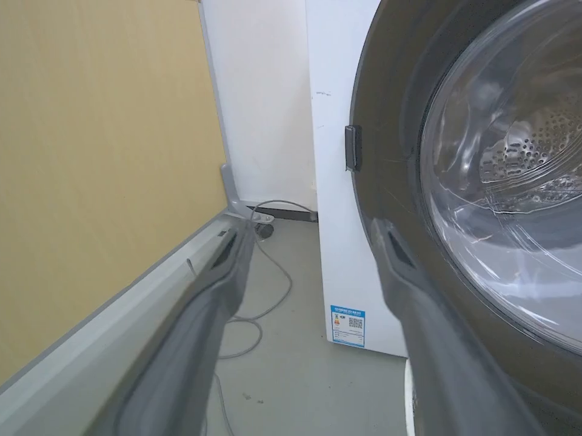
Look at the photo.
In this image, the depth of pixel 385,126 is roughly 35.7 cm.
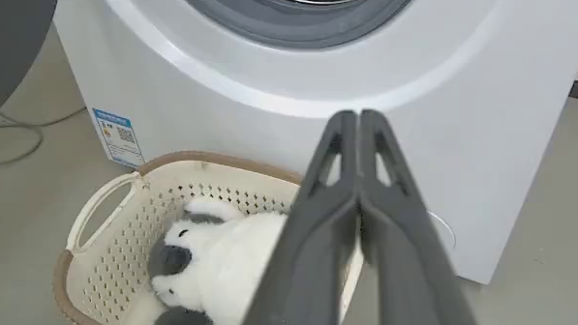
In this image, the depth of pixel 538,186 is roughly 75.8 cm.
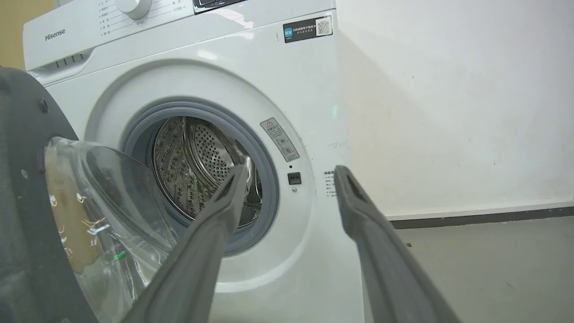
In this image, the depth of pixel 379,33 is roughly 64.3 cm.
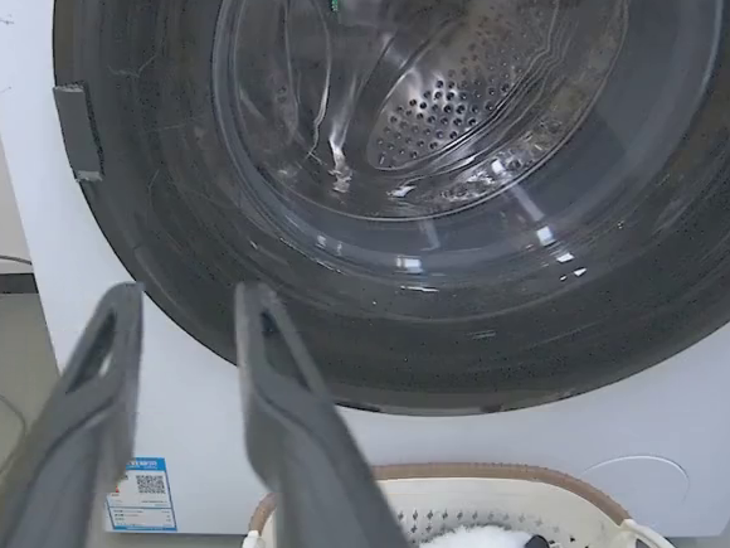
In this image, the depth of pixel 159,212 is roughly 39.9 cm.
